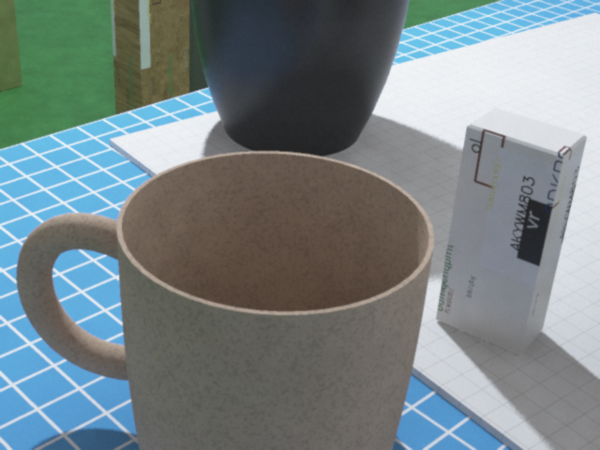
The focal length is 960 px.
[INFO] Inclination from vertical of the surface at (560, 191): 1 deg
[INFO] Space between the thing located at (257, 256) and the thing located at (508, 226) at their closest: 1.6 inches
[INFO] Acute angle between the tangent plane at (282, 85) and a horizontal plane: 78 deg
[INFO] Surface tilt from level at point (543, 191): 90 deg
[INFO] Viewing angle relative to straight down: 59 deg
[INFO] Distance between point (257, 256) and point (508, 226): 3.1 inches
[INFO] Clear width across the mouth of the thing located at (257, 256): 3.0 inches
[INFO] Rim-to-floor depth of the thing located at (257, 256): 2.7 inches
